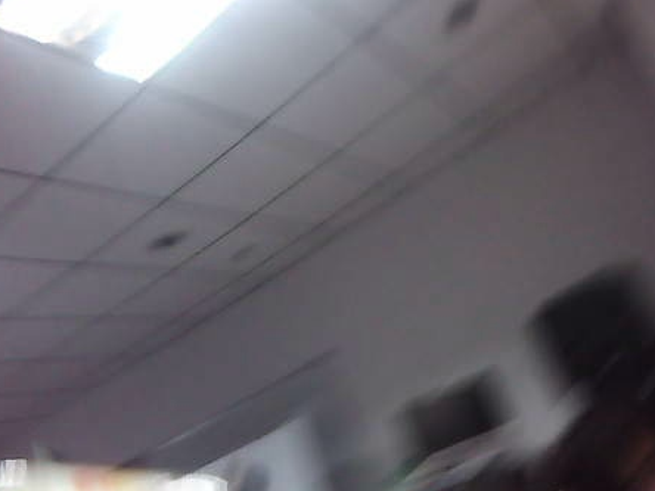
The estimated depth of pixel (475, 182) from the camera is 3.62 metres.
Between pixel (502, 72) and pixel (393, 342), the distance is 1.55 metres.
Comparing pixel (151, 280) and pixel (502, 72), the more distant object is pixel (151, 280).
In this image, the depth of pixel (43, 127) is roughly 2.31 metres.
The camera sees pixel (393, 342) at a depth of 3.72 metres.
